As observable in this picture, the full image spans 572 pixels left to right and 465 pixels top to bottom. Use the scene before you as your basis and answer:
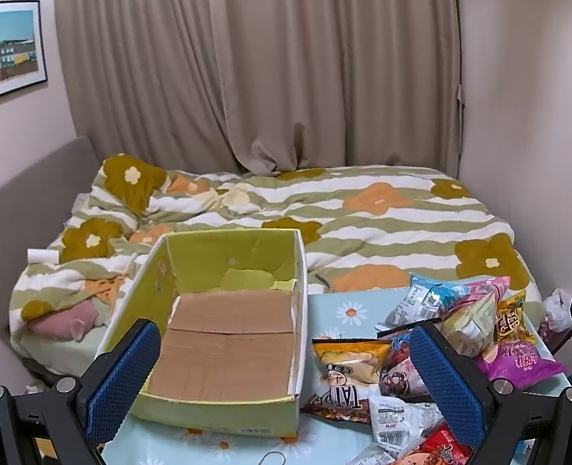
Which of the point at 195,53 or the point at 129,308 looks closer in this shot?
the point at 129,308

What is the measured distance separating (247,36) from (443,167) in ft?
4.123

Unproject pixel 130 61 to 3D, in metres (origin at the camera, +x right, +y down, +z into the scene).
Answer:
(-0.798, -0.888, 1.186)

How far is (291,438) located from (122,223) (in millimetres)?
1084

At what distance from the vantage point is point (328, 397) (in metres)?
0.313

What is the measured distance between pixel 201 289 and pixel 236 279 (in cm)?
7.4

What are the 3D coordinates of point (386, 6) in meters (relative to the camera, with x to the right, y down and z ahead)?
(0.482, -1.096, 1.059)

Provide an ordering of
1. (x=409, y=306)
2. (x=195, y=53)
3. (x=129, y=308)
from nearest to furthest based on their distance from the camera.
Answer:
(x=129, y=308)
(x=409, y=306)
(x=195, y=53)

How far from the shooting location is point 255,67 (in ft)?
4.069

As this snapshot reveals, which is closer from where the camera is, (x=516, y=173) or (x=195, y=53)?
(x=516, y=173)

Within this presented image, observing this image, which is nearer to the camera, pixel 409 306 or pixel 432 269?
pixel 409 306

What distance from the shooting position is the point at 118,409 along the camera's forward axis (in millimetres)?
70

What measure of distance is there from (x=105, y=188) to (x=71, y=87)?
74.8 centimetres

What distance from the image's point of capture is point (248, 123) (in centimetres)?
138.9

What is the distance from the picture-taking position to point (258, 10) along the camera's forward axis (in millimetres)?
1089

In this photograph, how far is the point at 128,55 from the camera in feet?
3.847

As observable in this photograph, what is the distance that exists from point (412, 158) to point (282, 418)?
153.5cm

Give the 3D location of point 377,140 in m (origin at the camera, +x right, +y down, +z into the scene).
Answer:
(0.486, -0.493, 1.478)

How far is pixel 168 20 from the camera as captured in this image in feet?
3.596

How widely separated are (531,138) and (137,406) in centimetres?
137.5

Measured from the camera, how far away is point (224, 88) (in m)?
1.231

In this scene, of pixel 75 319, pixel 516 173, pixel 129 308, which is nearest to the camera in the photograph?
pixel 129 308

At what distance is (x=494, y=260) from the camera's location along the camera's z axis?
77.3 cm
